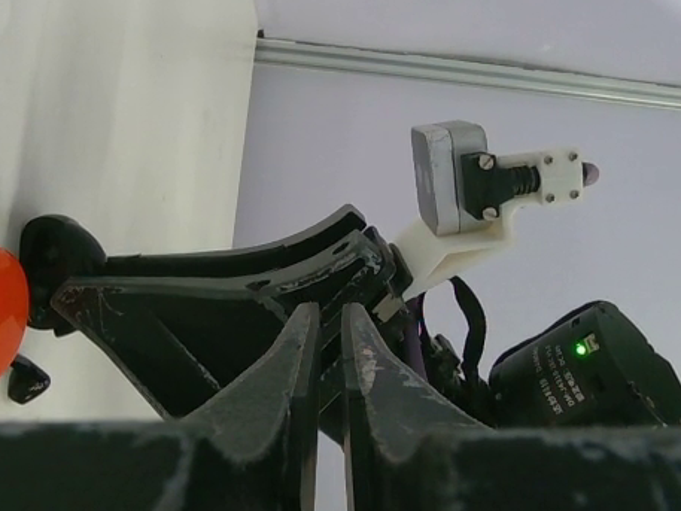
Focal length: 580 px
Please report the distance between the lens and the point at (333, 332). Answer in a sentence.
From the lens, the point at (333, 332) is about 20.9 centimeters away.

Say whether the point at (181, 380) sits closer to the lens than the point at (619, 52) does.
yes

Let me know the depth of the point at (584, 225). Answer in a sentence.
Seen from the camera, the point at (584, 225) lies at a depth of 93.2 centimeters.

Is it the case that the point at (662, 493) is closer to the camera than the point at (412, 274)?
yes

